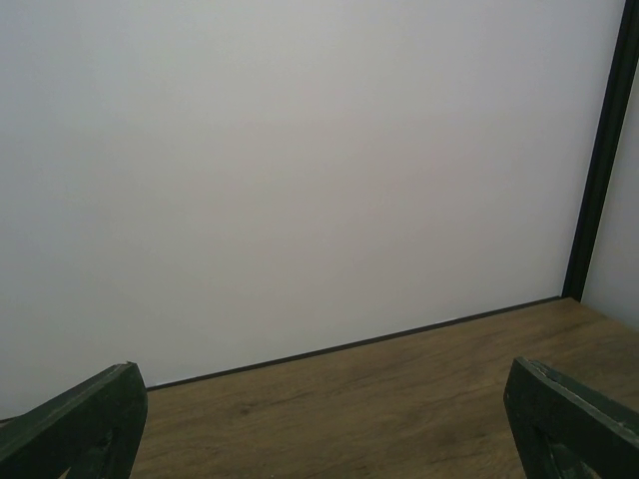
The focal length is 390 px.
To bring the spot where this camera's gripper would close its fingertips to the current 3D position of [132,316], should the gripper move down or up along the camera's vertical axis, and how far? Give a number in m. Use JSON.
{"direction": "down", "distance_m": 0.080}

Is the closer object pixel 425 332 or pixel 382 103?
pixel 382 103

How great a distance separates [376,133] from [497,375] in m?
0.439

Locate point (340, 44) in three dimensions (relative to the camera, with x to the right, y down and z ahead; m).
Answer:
(0.026, -0.291, 0.571)

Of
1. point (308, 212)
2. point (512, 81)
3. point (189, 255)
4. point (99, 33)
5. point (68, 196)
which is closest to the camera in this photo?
point (99, 33)

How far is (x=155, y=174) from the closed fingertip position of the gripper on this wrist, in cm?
52.8

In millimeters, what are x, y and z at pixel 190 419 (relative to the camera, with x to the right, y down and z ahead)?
(-193, 256, 561)

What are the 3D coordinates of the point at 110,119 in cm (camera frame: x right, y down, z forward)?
(-28.0, -16.2, 50.9)

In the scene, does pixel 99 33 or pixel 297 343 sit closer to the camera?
pixel 99 33

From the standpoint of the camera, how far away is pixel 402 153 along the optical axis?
661mm

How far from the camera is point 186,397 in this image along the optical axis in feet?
1.981

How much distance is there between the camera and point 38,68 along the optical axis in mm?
468

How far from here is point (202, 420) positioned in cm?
55.9

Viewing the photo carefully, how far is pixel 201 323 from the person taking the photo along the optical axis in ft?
2.118

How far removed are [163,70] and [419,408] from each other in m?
0.589

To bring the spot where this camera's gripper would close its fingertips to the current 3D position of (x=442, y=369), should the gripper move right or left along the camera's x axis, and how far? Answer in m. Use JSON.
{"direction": "right", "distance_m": 0.198}

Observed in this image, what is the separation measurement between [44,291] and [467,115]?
0.723 m

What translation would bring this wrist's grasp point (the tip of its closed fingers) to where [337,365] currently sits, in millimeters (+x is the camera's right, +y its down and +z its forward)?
(24, 175, 571)

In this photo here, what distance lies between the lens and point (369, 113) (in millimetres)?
619

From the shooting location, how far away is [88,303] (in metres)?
0.576

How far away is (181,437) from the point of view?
0.531m

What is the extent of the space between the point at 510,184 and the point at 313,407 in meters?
0.552

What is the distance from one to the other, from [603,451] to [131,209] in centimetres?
59.1

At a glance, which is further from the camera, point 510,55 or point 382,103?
point 510,55

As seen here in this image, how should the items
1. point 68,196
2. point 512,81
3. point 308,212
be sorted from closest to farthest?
point 68,196, point 308,212, point 512,81

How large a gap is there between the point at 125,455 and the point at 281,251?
564 mm

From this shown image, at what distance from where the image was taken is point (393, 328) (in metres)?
0.780
